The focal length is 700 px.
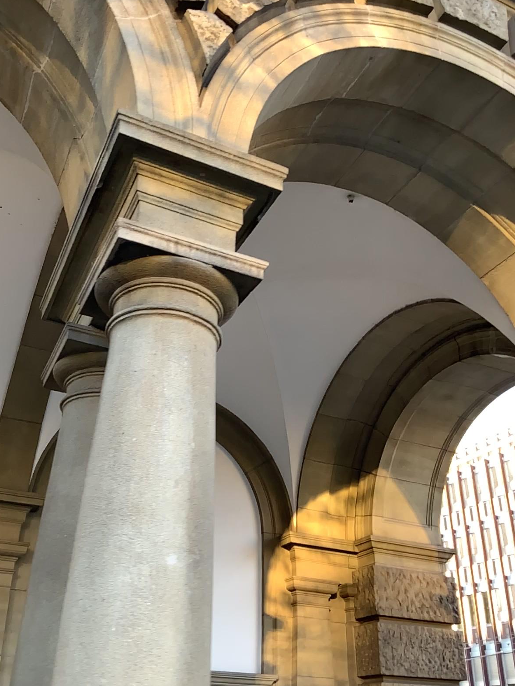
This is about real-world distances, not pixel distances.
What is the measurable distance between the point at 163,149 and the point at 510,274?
9.52ft

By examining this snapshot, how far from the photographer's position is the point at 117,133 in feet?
7.67

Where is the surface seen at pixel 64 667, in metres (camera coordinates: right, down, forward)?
(-0.46, 0.78, 1.65)

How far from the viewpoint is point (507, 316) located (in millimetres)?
4634

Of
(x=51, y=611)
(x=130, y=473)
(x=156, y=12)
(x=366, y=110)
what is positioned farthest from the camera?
(x=366, y=110)

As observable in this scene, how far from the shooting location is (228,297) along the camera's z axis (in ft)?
7.62

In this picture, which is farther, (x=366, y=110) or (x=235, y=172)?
(x=366, y=110)

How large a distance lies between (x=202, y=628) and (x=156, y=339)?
820mm

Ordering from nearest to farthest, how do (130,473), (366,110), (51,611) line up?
1. (130,473)
2. (51,611)
3. (366,110)

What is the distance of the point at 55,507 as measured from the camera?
2.49 m

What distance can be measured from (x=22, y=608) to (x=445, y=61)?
10.4ft

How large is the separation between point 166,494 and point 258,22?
2.13m

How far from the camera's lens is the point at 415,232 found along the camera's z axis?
4688 mm

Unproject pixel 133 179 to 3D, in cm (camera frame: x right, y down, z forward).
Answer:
(-41, -55, 232)

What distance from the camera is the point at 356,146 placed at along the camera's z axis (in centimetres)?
413

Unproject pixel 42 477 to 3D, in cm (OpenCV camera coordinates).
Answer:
(-82, 51, 263)

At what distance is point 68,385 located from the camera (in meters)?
2.80

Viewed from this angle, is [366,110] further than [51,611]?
Yes

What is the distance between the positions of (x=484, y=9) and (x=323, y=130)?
40.7 inches

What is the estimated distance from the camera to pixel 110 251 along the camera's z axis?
2.22 meters

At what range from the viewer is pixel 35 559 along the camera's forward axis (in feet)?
7.92

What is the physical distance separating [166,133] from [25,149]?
2.13 metres

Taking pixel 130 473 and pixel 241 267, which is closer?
pixel 130 473
